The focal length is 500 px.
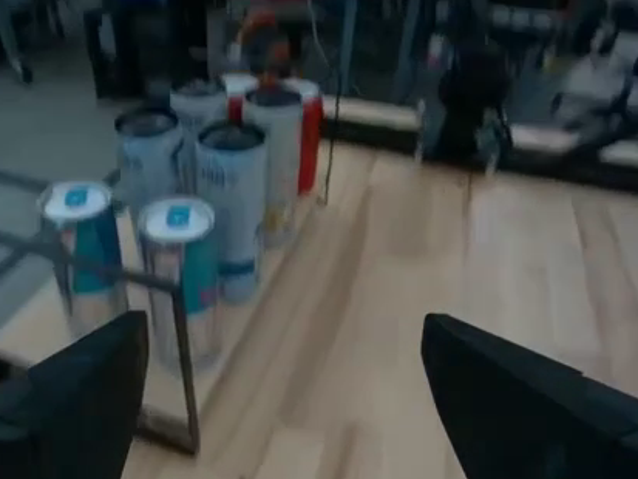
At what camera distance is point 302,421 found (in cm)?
41.4

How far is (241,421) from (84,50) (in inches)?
176.98

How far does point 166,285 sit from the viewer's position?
0.898ft

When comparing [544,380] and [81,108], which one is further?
[81,108]

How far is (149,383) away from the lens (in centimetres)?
37.0

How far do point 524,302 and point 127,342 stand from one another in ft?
1.797

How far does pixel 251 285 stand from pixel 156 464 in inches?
6.65

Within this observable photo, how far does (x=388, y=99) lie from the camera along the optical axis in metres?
3.398

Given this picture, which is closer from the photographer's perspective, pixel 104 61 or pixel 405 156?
pixel 405 156

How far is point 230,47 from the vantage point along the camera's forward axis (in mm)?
2848

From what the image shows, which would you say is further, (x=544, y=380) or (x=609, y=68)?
(x=609, y=68)

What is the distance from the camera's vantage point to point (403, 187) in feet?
2.429

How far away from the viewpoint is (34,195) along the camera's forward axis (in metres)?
2.290

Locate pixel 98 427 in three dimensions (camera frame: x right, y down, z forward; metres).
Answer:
(-0.034, 0.029, 0.072)

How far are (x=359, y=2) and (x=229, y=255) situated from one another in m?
3.256

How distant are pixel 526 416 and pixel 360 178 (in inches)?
27.03

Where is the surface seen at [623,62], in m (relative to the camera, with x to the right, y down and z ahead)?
(2.042, -1.197, 3.700)

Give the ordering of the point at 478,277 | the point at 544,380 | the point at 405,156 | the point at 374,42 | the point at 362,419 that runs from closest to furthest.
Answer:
the point at 544,380
the point at 362,419
the point at 478,277
the point at 405,156
the point at 374,42

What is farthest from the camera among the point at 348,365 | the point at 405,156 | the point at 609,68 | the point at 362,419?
the point at 609,68

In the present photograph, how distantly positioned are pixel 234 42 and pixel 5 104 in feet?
5.352

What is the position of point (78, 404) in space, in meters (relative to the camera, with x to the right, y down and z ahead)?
(-0.033, 0.023, 0.065)

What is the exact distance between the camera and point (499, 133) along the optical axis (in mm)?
795

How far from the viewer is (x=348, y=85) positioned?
354.4 centimetres
